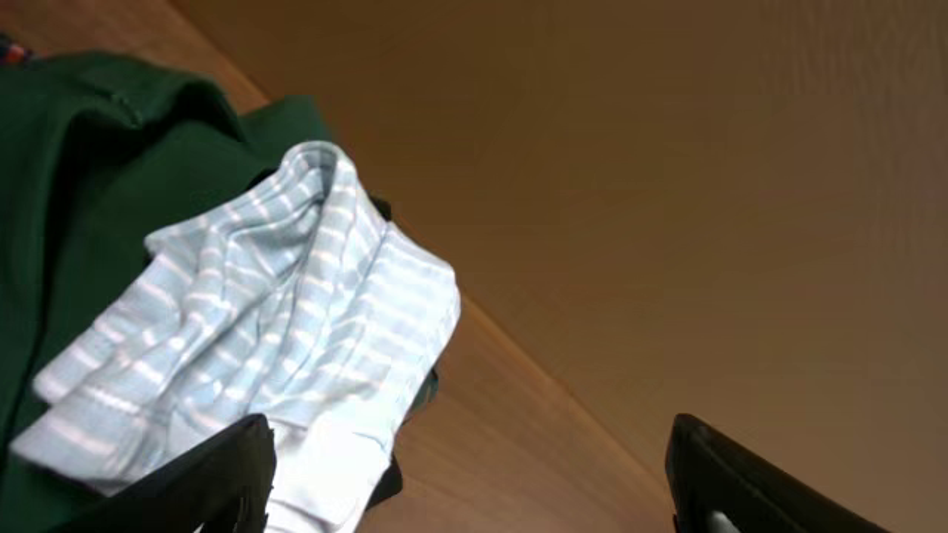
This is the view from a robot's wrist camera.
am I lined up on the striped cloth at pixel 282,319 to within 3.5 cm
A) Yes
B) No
B)
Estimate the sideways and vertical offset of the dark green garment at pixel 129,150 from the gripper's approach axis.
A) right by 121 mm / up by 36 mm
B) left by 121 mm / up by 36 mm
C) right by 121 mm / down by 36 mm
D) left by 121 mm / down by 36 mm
B)
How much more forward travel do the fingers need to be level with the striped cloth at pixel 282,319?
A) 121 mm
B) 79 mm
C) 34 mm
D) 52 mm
B)
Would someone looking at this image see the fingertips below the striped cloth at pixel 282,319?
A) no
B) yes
B)
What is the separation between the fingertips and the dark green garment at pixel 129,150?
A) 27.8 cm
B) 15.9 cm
B)
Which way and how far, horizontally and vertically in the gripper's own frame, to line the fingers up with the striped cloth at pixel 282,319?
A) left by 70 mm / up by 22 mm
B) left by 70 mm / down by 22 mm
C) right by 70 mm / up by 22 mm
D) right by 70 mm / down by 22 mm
B)
